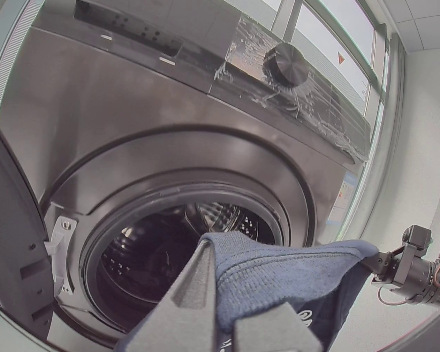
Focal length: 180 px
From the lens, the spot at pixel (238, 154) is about 22 centimetres away.
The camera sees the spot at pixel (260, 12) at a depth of 87 centimetres.
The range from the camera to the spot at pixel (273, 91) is 20 centimetres.
